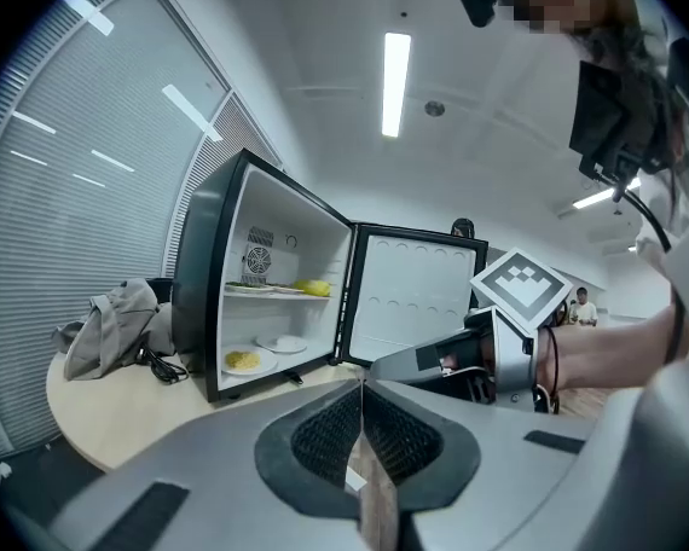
Point x=451, y=359 is how far from the camera? Use a full sentence. The distance between the lens and point x=451, y=359 is 12.8 cm.
Give the 3D distance separating point x=353, y=346 and point x=482, y=359. Use a full sentence. The straight-line distance between point x=353, y=346 and point x=482, y=359 is 44.6 cm.
How far do you reckon point x=447, y=237 is from point x=451, y=359? Use a full sentence. The distance from point x=447, y=237 to point x=451, y=359 is 47.3 cm.
What's the camera's distance to point x=412, y=285? Use a full sentence. The image puts point x=412, y=285 at a depth of 52.5 cm.
Point x=320, y=149 nearer to the lens than point x=447, y=237? nope
In three-dimensional space, how far apart are point x=278, y=305 and point x=320, y=149? Use a full sentence. From point x=278, y=305 to point x=320, y=149 it is 348.0 cm.
Range to point x=353, y=346? Use a full sentence. The range from the camera to point x=353, y=346 is 53.0 cm.
Tell me if point x=482, y=359 is nearer to the camera than 26 cm. yep
